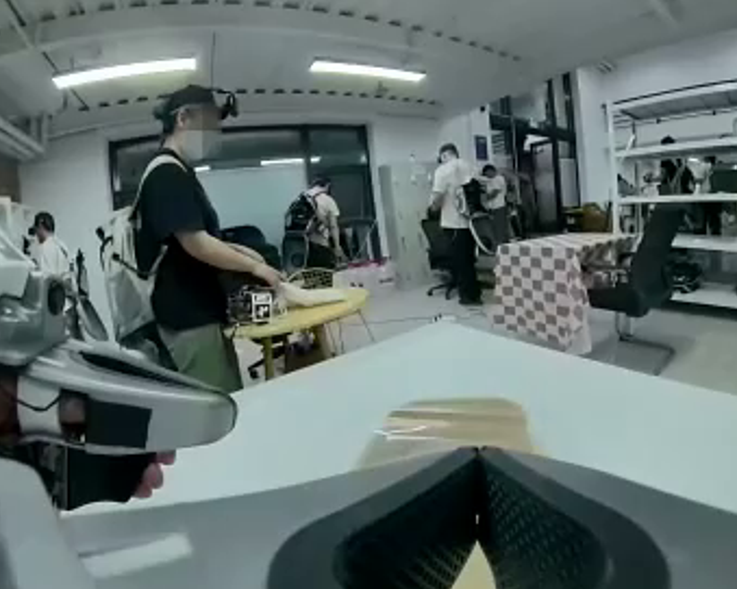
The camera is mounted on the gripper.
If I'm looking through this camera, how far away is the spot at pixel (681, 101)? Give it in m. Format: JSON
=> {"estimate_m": 1.611}
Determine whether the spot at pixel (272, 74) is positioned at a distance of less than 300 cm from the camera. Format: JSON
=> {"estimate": false}
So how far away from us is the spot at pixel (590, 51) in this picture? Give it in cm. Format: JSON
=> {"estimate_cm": 256.0}
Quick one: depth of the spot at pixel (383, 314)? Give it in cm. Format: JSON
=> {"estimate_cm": 372.5}
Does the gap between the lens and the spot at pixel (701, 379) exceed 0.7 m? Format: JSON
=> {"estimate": true}
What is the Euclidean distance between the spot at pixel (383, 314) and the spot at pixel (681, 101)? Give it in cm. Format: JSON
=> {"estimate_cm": 359.7}
